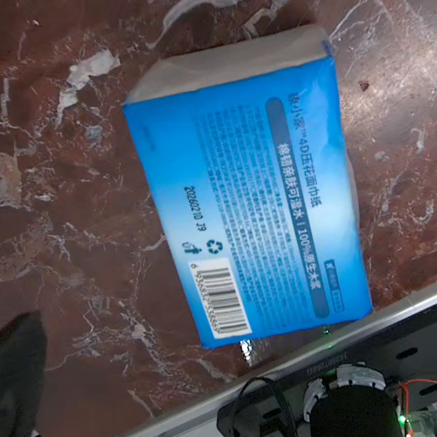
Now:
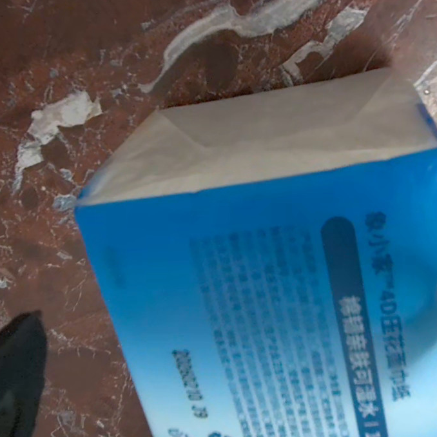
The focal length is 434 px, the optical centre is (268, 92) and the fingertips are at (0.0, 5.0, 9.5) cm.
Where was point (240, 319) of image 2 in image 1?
[223, 162]
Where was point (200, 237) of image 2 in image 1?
[198, 115]
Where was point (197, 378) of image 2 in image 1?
[199, 204]
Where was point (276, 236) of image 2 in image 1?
[241, 110]
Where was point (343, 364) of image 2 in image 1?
[282, 186]
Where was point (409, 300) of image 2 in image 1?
[316, 143]
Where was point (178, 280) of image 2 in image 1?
[187, 142]
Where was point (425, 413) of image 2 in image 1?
[332, 216]
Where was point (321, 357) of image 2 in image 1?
[270, 182]
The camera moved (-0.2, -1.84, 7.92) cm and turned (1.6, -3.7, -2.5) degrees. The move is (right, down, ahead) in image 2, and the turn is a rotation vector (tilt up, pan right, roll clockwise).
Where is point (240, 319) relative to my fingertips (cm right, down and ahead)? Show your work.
Match in image 1: (223, 162)
Lens distortion: small
Without the rotation = (223, 162) rotated by (-1.6, 3.7, 2.5) degrees = (248, 173)
Parallax in y = 173 - 319 = -146 px
Pixels from centre = 173 - 92 = 81 px
Depth = (focal length * move down - pixels from centre * move ahead) / parallax = (434 * (-1.84) - 81 * 7.92) / (-146) = (-798.56 - 641.52) / (-146) = -1440.08 / (-146) = 9.9 cm
Right of the camera ≈ -0.7 cm
Down from the camera ≈ 4.8 cm
From the fingertips = (right, down, depth) - fingertips = (-0.7, 4.8, 9.9) - (0.0, 5.0, 9.5) = (-0.7, -0.2, 0.4) cm
Would closing now pinch that exact spot? yes
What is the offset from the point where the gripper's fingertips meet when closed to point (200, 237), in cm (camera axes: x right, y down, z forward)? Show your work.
Match in image 1: (198, 115)
Lens distortion: small
Without the rotation = (198, 115) rotated by (-1.6, 3.7, 2.5) degrees = (225, 124)
Parallax in y = 124 - 237 = -113 px
Pixels from centre = 124 - 92 = 32 px
Depth = (focal length * move down - pixels from centre * move ahead) / parallax = (434 * (-1.84) - 32 * 7.92) / (-113) = (-798.56 - 253.44) / (-113) = -1052 / (-113) = 9.3 cm
Right of the camera ≈ -1.5 cm
Down from the camera ≈ 2.9 cm
From the fingertips = (right, down, depth) - fingertips = (-1.5, 2.9, 9.3) - (0.0, 5.0, 9.5) = (-1.5, -2.1, -0.2) cm
Would closing now pinch that exact spot? no
